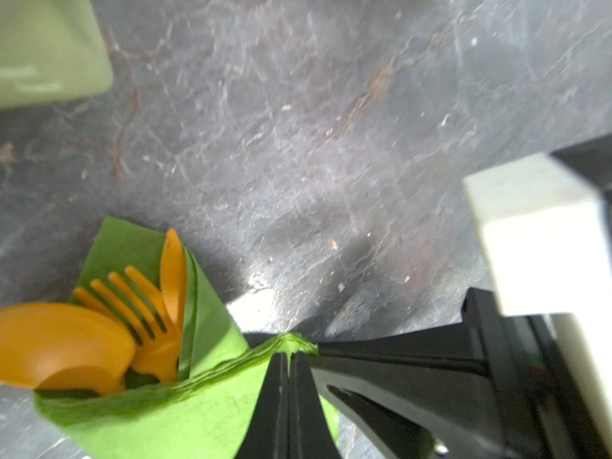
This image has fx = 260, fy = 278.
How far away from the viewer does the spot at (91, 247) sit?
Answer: approx. 8.7cm
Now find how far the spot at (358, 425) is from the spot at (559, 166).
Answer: approx. 12.9cm
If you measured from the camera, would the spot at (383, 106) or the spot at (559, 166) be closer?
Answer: the spot at (559, 166)
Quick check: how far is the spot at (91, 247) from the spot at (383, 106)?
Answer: approx. 14.5cm
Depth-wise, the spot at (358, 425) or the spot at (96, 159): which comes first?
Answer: the spot at (96, 159)
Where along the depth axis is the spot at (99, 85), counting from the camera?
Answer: approx. 7.6cm
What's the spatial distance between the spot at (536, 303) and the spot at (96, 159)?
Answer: approx. 13.4cm
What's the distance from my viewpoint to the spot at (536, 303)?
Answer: approx. 6.6cm
